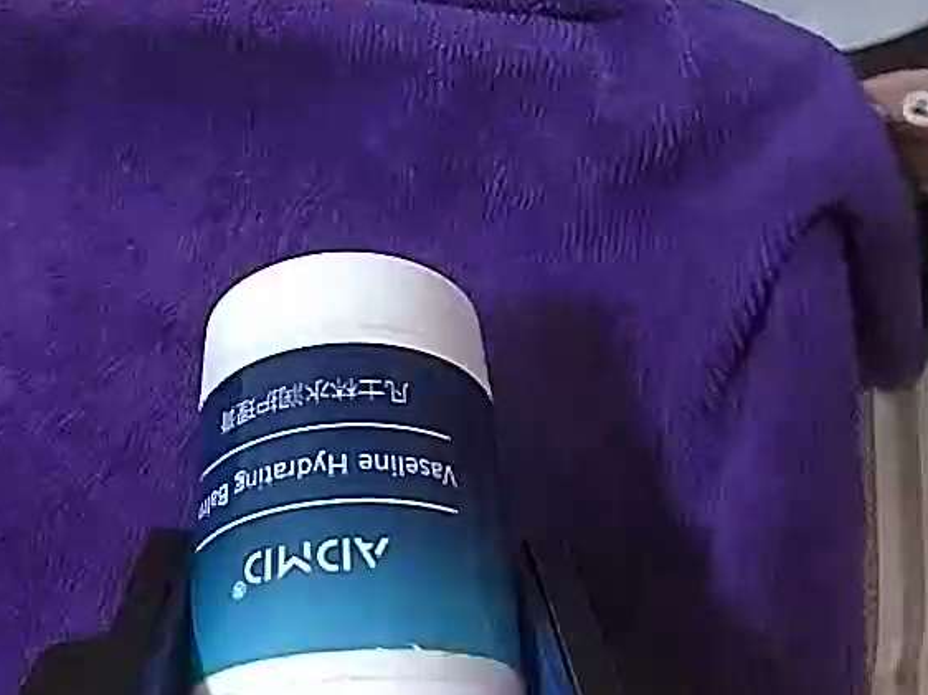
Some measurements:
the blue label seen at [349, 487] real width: 3.1 centimeters
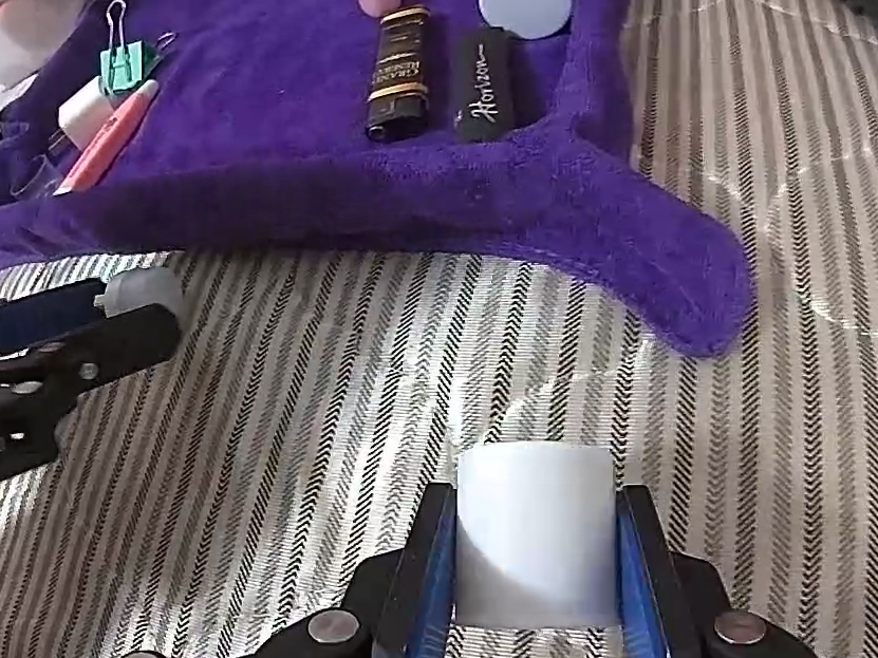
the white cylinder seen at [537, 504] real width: 2.7 centimeters
